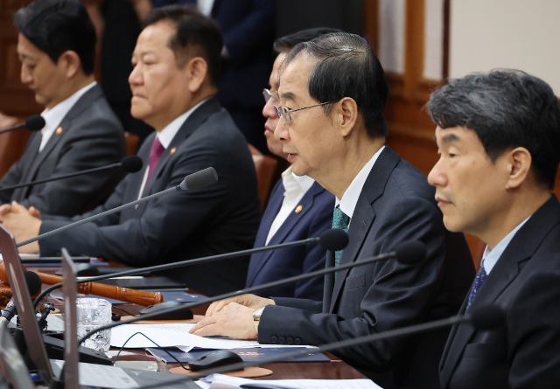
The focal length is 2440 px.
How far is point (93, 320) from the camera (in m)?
3.913
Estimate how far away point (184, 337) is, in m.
3.897
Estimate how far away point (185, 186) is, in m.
3.935
